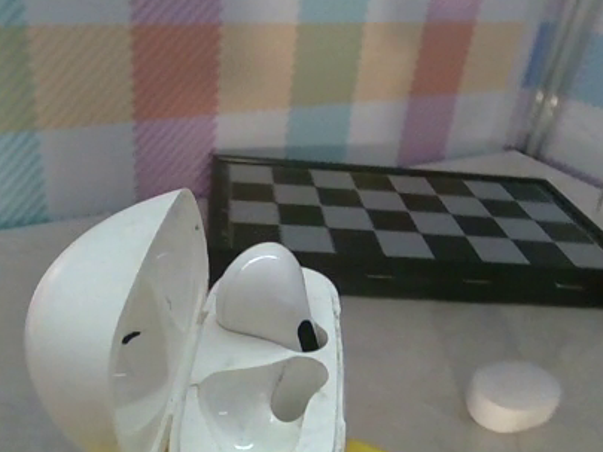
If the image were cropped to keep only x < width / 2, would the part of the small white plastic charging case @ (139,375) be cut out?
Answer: no
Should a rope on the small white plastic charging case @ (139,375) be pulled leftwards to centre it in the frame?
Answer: no
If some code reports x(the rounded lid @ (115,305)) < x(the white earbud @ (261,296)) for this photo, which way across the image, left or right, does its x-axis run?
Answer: right
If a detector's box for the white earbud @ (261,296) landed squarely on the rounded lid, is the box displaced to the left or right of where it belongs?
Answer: left
